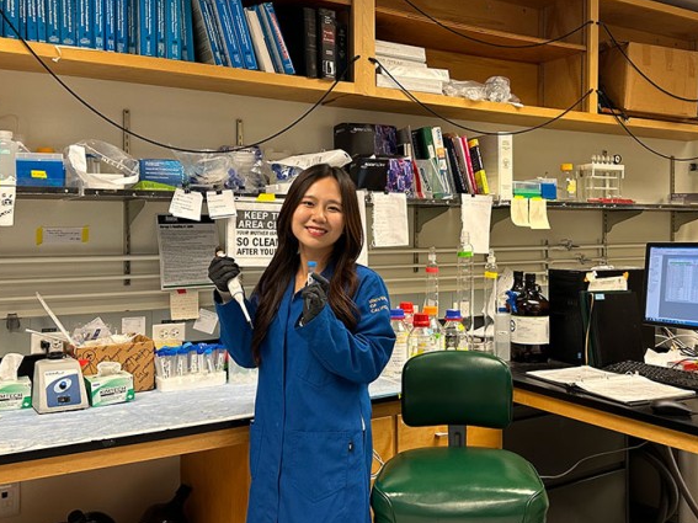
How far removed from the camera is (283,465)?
1784 millimetres

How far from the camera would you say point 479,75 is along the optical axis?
10.3 feet

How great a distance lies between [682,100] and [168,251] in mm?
2441

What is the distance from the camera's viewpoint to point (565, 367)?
246cm

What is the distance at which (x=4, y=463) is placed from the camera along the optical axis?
1.67 metres

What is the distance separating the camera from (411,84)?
264 cm

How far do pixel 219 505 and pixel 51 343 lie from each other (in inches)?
27.9

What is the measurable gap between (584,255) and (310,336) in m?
2.24

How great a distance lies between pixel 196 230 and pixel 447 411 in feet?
3.60

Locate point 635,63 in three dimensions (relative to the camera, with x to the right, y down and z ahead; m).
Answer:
(1.29, -0.89, 3.12)

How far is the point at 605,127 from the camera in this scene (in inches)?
129

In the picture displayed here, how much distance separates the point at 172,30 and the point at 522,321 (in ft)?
5.02

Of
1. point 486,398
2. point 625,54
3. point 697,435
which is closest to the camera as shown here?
point 697,435

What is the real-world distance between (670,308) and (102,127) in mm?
1971

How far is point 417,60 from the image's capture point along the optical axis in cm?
270

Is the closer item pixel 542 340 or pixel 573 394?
pixel 573 394

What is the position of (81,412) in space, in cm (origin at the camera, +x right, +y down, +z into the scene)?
(-73, 42, 203)

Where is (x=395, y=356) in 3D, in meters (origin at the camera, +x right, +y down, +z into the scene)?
(0.16, 0.33, 2.45)

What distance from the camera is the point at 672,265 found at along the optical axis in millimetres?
2298

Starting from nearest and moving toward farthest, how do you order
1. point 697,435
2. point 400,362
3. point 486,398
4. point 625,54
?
1. point 697,435
2. point 486,398
3. point 400,362
4. point 625,54

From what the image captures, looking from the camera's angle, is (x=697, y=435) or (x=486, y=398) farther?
(x=486, y=398)

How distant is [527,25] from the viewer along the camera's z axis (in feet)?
10.8
